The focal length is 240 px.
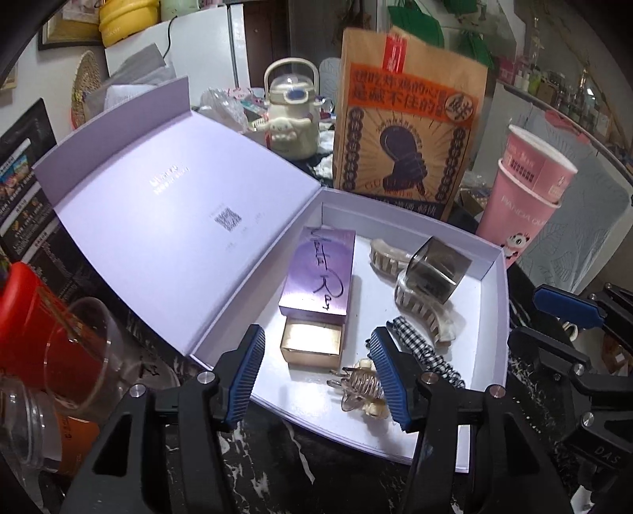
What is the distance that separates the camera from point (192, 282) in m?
0.167

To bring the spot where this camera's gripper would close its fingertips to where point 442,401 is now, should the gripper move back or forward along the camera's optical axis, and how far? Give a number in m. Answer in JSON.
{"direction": "back", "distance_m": 0.069}

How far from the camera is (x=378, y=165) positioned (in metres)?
0.240

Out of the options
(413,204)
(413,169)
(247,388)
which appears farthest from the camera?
(413,204)

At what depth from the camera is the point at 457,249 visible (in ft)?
0.771

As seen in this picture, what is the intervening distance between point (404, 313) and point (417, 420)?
6.83 inches

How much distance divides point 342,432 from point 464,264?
0.168 metres

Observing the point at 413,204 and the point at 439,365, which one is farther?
the point at 413,204

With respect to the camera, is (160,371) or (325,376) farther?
(325,376)

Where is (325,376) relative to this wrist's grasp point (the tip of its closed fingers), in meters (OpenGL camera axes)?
(0.009, -0.057, -0.059)

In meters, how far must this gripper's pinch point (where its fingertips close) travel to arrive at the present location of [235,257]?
0.098

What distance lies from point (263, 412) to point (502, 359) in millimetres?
199

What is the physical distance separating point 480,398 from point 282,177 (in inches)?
9.93

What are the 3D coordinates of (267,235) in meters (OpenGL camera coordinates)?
(-0.043, 0.029, -0.210)

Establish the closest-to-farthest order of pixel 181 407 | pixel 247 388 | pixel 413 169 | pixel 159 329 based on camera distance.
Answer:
1. pixel 181 407
2. pixel 247 388
3. pixel 159 329
4. pixel 413 169

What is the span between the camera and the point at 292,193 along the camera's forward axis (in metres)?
0.243

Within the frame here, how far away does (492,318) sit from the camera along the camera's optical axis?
18.5 cm

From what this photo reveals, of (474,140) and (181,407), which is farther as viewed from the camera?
(474,140)

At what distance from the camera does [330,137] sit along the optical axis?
47.4 centimetres

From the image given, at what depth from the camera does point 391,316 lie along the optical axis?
224 millimetres

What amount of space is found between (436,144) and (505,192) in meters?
0.088

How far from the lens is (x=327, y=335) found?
0.173 metres

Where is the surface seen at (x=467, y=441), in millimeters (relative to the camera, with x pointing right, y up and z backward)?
(120, -137, -125)

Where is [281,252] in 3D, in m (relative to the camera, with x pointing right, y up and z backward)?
(-0.032, 0.014, -0.227)

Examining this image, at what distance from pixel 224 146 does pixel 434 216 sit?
269 millimetres

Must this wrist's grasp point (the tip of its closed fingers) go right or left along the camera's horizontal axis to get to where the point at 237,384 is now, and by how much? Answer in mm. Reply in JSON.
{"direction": "left", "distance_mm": 27}

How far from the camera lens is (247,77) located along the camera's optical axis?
658mm
